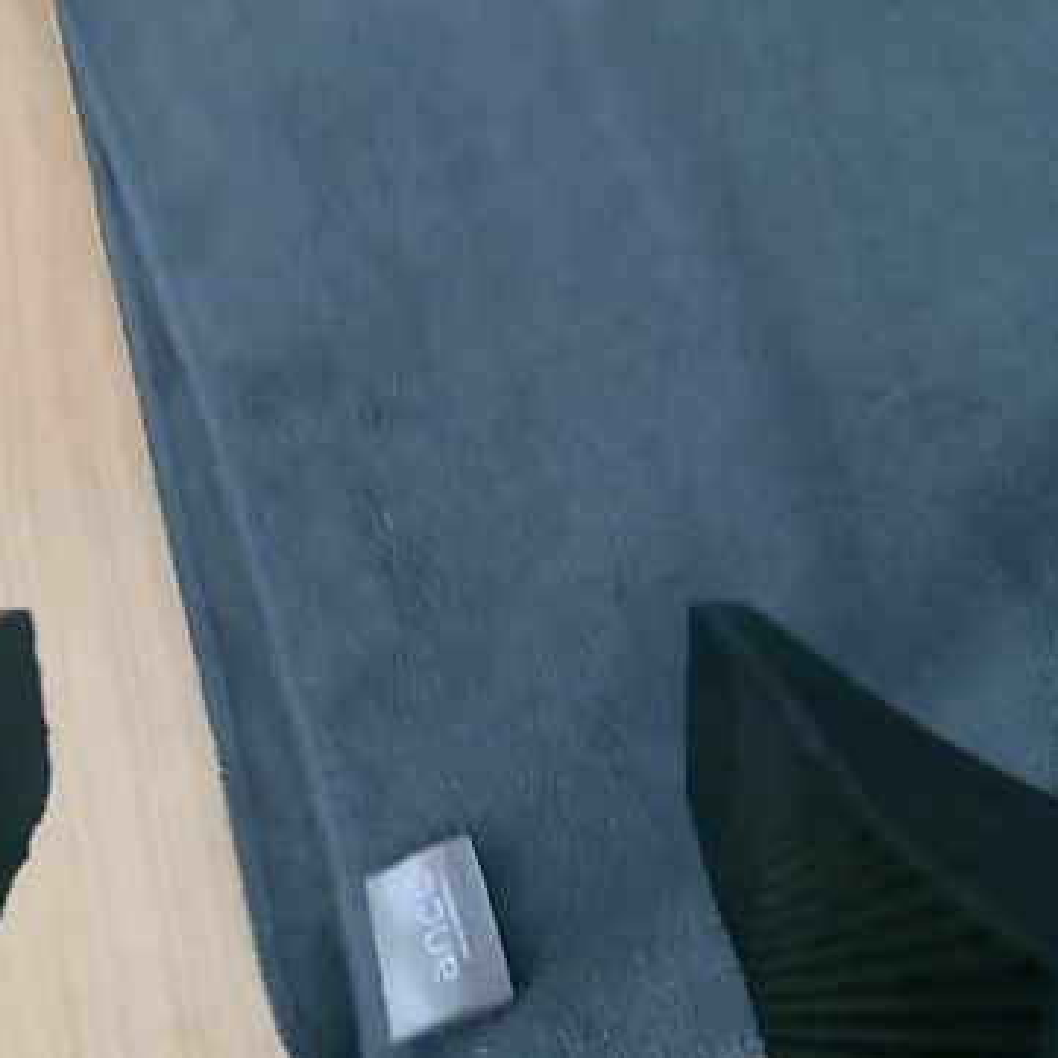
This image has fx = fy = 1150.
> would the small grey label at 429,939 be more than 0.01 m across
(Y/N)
Y
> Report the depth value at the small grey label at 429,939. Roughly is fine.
10 in
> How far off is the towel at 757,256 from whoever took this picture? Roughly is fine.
12 in
